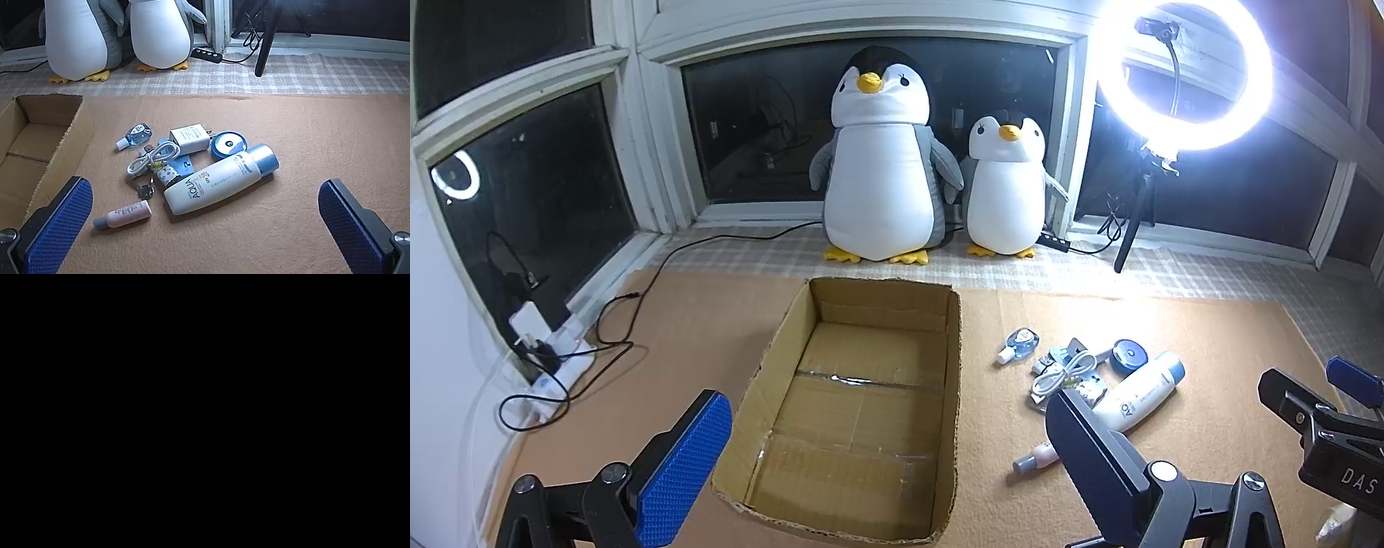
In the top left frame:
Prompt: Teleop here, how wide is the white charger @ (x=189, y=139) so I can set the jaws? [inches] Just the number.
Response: 1.9

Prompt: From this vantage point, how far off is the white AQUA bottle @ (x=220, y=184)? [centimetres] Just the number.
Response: 30.5

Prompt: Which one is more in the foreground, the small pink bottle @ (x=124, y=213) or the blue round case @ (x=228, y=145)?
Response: small pink bottle

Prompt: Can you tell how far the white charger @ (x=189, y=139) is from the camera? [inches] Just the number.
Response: 14.1

